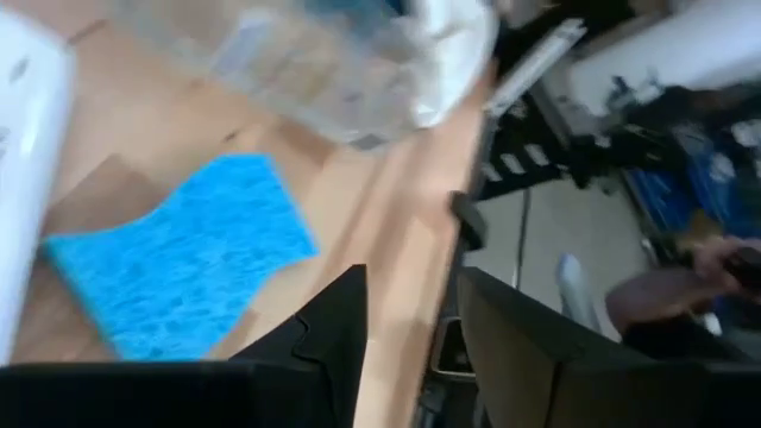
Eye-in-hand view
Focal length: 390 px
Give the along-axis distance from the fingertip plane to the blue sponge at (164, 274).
4.2 centimeters.
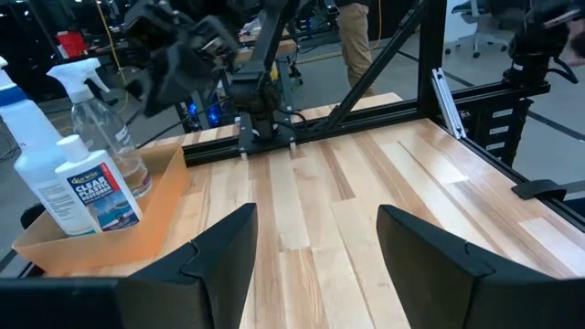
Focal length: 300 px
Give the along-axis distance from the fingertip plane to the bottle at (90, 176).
27.4 centimeters.
